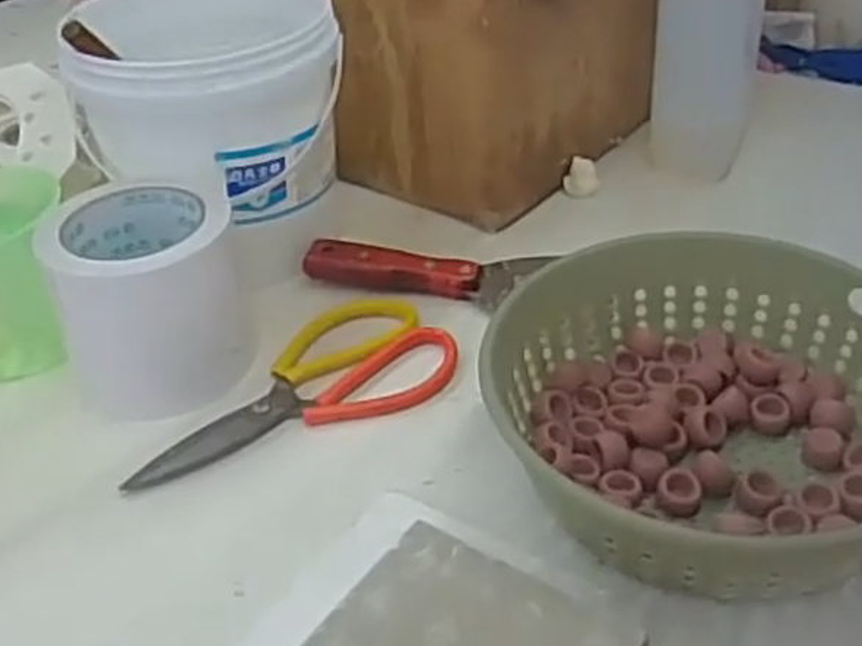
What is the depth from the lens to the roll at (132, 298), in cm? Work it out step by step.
Opposite edges: (111, 182), (170, 418)
Real size parallel to the image plane ≈ 14.2 cm
Apparent size = √((170 - 111)² + (418 - 182)²) = 243 px
Focal length ≈ 1020 px
Depth = focal length × real size / apparent size = 1020 × 14.2 / 243 = 59.6 cm
